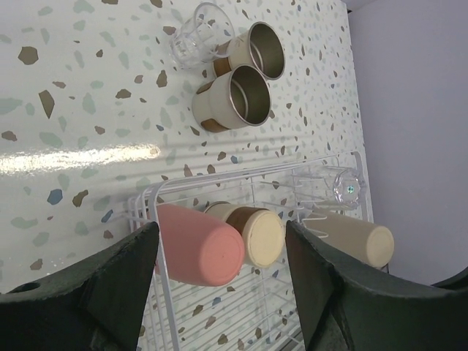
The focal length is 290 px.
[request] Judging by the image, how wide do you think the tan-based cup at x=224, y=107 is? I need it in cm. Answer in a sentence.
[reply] For the tan-based cup at x=224, y=107, the width is 6.7 centimetres.
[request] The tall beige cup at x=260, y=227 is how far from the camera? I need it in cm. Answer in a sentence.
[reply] From where the picture was taken, the tall beige cup at x=260, y=227 is about 31.1 centimetres away.
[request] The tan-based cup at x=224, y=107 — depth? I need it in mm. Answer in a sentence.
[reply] Measured from the camera, the tan-based cup at x=224, y=107 is 344 millimetres away.
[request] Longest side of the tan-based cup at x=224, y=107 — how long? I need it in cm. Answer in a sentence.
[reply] In the real world, the longest dimension of the tan-based cup at x=224, y=107 is about 10.4 centimetres.
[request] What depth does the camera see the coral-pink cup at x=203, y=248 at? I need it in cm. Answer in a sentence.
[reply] Seen from the camera, the coral-pink cup at x=203, y=248 lies at a depth of 23.5 centimetres.
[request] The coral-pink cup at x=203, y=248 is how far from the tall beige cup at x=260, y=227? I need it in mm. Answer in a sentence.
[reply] Between the tall beige cup at x=260, y=227 and the coral-pink cup at x=203, y=248, the distance is 93 millimetres.
